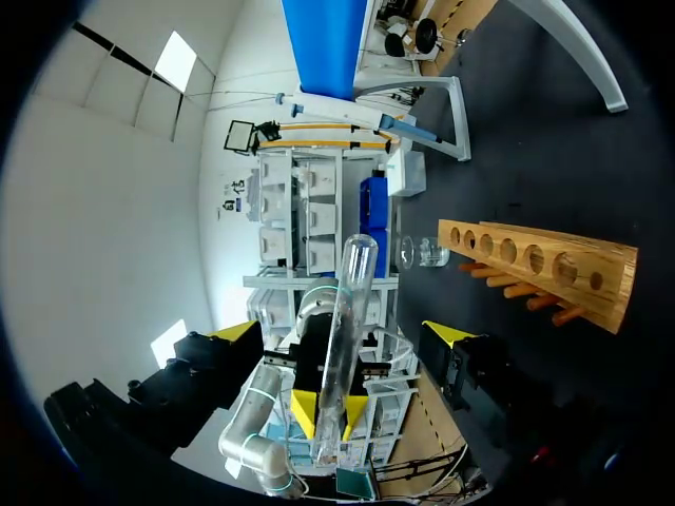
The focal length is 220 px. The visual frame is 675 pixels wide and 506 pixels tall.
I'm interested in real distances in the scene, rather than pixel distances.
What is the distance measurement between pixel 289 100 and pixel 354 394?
33.7 centimetres

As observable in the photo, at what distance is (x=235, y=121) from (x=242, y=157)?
2.651 feet

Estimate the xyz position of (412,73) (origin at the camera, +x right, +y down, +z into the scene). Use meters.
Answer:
(0.836, -2.041, 1.947)

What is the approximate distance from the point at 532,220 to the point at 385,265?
1.68m

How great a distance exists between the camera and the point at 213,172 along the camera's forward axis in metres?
2.23

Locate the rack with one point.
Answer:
[538, 265]

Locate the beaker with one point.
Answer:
[422,252]

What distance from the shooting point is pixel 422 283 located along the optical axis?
0.54m

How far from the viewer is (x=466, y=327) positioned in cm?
32.0

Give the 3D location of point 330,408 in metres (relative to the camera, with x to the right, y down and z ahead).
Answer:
(-0.008, 0.108, 0.118)

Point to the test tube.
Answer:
(347, 306)

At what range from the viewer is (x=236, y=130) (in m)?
1.45

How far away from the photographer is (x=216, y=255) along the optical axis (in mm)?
2377

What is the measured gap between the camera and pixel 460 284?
1.156 ft

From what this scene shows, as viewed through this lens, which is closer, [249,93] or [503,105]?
[503,105]

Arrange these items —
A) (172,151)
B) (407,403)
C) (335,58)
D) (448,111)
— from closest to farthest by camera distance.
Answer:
(335,58), (448,111), (172,151), (407,403)

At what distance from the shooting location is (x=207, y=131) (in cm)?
213.7

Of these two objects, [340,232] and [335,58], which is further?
[340,232]

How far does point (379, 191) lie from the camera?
5.653 feet

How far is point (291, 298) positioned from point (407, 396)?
6.187ft
